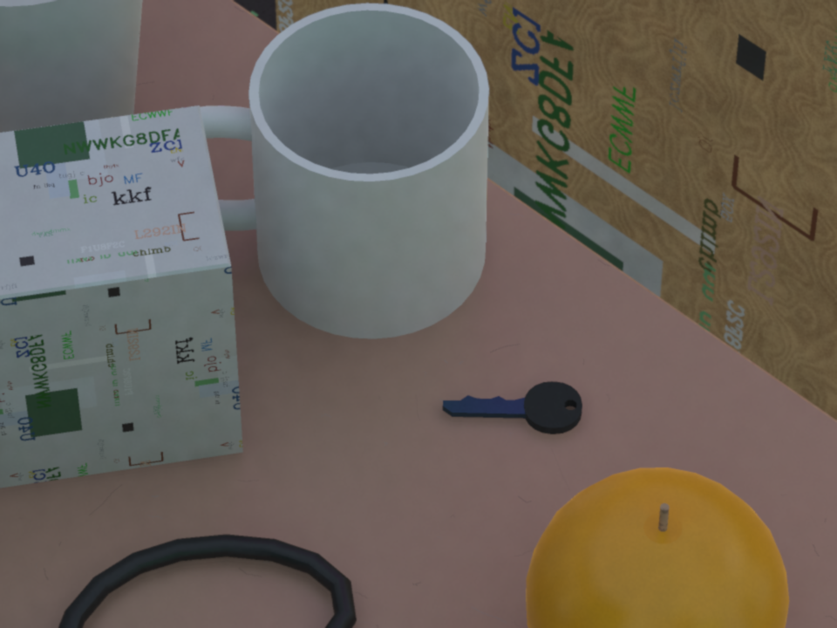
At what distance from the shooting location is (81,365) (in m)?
1.094

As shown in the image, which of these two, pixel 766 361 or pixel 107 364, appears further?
pixel 766 361

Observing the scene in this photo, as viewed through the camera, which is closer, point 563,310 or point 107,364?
point 107,364

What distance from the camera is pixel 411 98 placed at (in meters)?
1.184

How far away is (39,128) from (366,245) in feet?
0.353

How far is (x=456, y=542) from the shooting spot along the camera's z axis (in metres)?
1.122

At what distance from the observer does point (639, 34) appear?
67.07 inches

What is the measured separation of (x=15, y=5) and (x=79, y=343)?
0.108 meters

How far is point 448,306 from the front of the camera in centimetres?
117.3

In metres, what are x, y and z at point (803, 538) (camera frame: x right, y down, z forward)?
(0.117, 0.068, 1.122)

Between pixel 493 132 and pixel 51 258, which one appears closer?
pixel 51 258

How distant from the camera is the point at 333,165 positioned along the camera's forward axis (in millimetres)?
1209

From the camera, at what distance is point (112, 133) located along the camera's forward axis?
1103mm

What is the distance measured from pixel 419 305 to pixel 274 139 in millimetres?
79

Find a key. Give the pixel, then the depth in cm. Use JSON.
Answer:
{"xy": [532, 407], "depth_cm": 114.9}

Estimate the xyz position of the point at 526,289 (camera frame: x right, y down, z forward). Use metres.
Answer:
(0.034, -0.008, 1.184)

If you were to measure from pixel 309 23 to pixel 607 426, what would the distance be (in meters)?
0.156

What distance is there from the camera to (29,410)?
110.6cm
